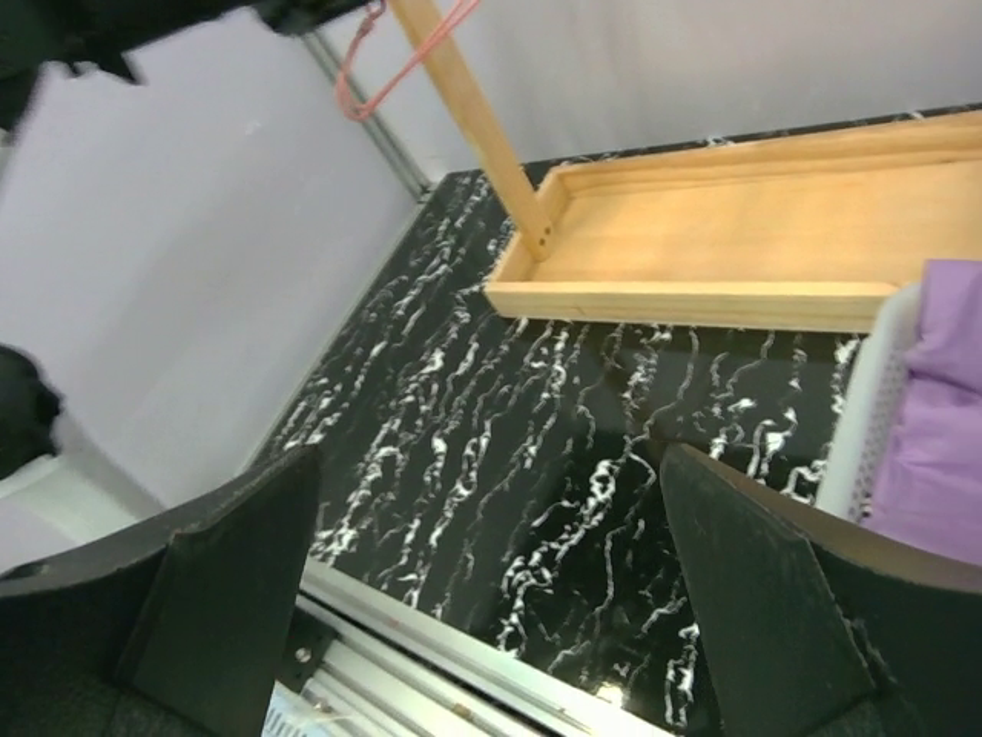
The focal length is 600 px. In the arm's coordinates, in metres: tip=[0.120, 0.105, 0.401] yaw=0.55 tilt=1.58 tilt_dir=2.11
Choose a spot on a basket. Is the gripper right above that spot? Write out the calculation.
Basket: pixel (875, 392)
Going straight down, the gripper lands at: (751, 731)
Error right in the picture ≈ 0.146 m
Error up in the picture ≈ 0.175 m
Picture right, in the arm's axes = (cos(yaw), sin(yaw)) = (cos(0.55), sin(0.55)) = (0.853, 0.523)
Picture up, in the arm's axes = (-sin(yaw), cos(yaw)) = (-0.523, 0.853)
Move = error right × picture right + error up × picture up = 0.146 × (0.853, 0.523) + 0.175 × (-0.523, 0.853) = (0.033, 0.226) m
Goal = tip + move = (0.120, 0.105) + (0.033, 0.226) = (0.153, 0.331) m
Length of the move = √(0.033² + 0.226²) = 0.228 m
Lined up (within 0.02 m)? 0.228 ≥ 0.02, so no
